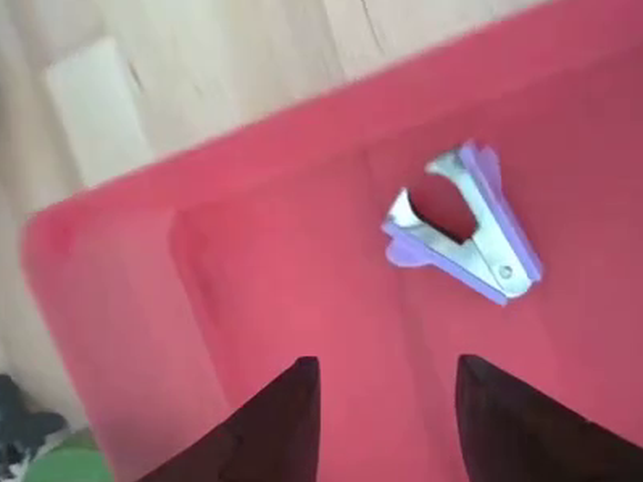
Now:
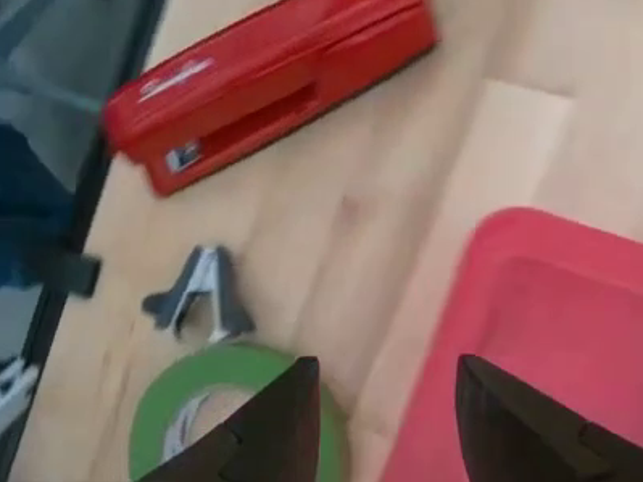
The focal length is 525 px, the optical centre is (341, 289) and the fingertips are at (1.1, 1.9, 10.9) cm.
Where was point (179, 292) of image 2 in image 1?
out of view
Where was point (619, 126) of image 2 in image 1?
[160, 28]
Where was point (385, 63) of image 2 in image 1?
out of view
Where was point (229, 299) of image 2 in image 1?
[23, 416]
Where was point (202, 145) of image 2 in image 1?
out of view
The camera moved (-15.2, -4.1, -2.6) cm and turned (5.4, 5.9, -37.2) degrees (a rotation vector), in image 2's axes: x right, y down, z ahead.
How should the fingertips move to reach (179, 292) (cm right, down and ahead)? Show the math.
Match in image 1: out of view, so can't triangulate
Depth ≈ 28.4 cm
Right of the camera = (x − centre x) × depth / focal length = (179 − 341) × 28.4 / 525 = -8.8 cm
Down from the camera = (y − centre y) × depth / focal length = (292 − 289) × 28.4 / 525 = 0.2 cm
Offset = (right, down, depth) − fingertips = (-8.8, 0.2, 28.4) − (1.1, 1.9, 10.9) = (-9.9, -1.7, 17.5) cm
If I closed now, would that point be between the fingertips? no
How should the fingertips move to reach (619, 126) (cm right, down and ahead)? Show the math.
Match in image 1: (160, 28)
Lens distortion: small
Corrected for the turn = (160, 28) rotated by (-5.4, -5.9, 37.2) degrees = (289, 9)
Parallax in x = 289 − 619 = -330 px
Pixels from centre = 289 − 341 = -52 px
Depth = (focal length × move right − pixels from centre × move ahead) / parallax = (525 × (-15.2) − (-52) × (-2.6)) / (-330) = (-7980 − 135.2) / (-330) = -8115.2 / (-330) = 24.6 cm
Right of the camera ≈ 13.2 cm
Down from the camera ≈ -7.7 cm
Offset = (right, down, depth) − fingertips = (13.2, -7.7, 24.6) − (1.1, 1.9, 10.9) = (12.1, -9.6, 13.7) cm
If I closed now, would that point be between the fingertips? no
